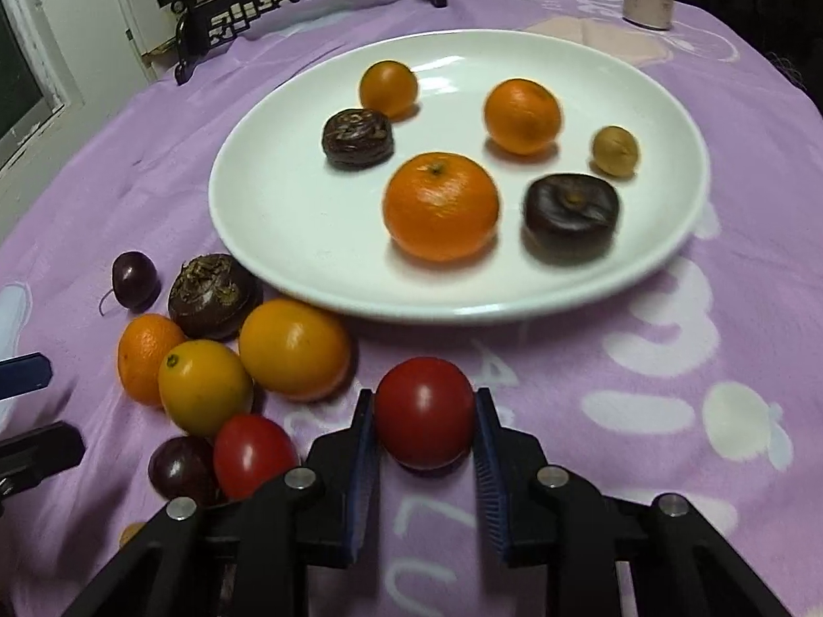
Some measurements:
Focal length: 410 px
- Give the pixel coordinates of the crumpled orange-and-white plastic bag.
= crumpled orange-and-white plastic bag not found
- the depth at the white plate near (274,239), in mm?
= 171
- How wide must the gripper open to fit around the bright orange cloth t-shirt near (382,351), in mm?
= no bright orange cloth t-shirt in this image
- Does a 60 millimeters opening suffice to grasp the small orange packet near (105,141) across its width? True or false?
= small orange packet not found
